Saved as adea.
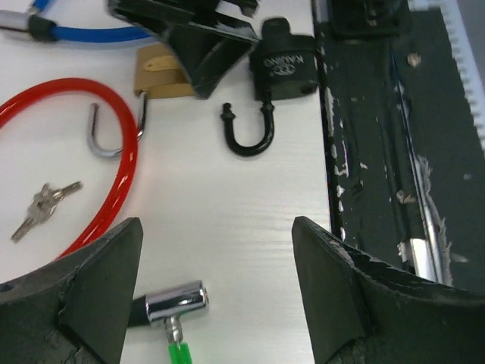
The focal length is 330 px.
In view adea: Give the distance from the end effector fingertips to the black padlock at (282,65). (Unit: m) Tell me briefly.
Looks like 0.17 m.
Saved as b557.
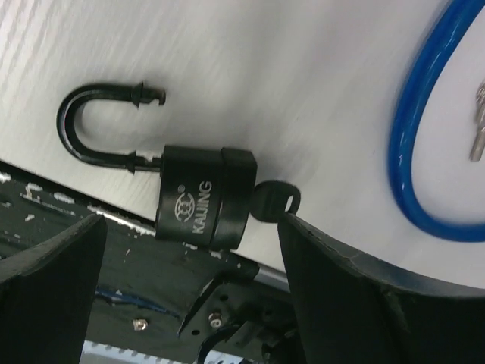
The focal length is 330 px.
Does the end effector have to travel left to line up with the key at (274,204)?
no
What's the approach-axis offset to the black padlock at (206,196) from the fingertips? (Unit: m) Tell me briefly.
0.02 m along the approach axis.
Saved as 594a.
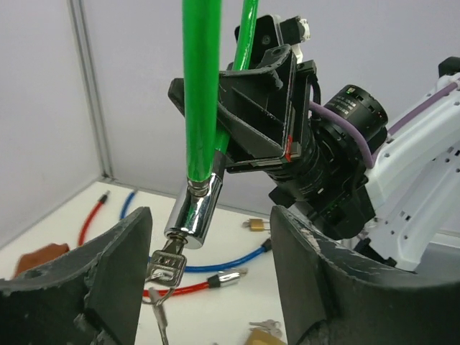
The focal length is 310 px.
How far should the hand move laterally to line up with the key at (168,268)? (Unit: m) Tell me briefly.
0.02 m to the left or so.
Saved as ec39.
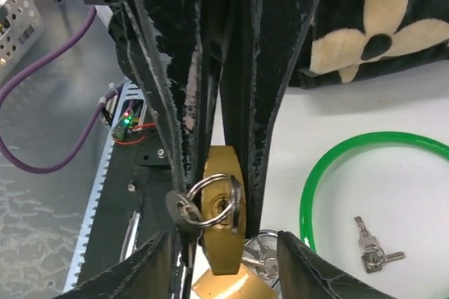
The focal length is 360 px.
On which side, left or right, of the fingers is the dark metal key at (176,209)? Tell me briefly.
Should be left.
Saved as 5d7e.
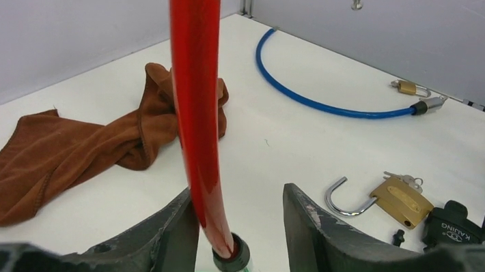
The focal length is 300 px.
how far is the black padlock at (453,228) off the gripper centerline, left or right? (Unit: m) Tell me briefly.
Just about 0.25 m to the right.
